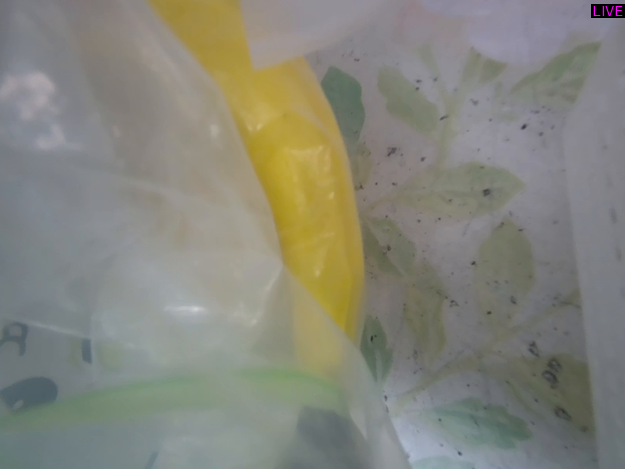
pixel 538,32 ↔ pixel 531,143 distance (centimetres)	5
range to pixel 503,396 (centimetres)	12
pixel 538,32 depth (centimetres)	13
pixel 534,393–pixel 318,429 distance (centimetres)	11
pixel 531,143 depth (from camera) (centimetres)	12
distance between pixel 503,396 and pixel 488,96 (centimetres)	14
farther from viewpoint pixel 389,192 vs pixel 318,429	pixel 389,192
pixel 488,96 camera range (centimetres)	13
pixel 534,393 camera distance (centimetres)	12
